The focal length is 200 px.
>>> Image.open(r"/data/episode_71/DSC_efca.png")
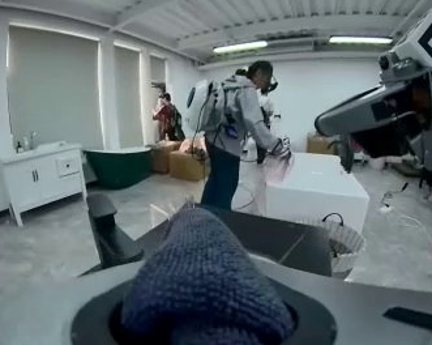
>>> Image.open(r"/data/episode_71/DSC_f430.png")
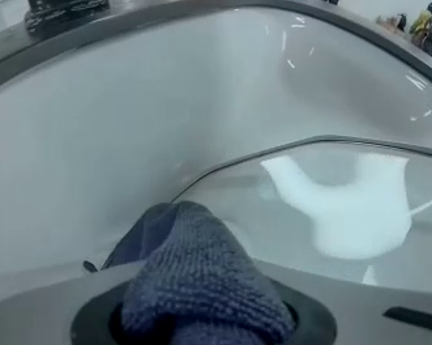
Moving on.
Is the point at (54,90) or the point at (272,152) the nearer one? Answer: point at (54,90)
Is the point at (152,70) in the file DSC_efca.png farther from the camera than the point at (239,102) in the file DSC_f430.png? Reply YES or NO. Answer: YES
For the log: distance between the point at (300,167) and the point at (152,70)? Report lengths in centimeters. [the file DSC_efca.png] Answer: 359
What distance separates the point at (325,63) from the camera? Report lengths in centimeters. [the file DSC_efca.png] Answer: 374
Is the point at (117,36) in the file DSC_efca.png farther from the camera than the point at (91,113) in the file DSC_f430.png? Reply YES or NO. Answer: YES
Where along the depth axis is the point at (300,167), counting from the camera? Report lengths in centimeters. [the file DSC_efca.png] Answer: 191
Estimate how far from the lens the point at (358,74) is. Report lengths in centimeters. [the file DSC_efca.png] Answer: 353
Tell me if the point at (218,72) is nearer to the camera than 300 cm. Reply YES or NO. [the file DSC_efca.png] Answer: NO
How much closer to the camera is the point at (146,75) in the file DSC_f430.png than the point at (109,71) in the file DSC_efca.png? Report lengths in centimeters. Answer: 269
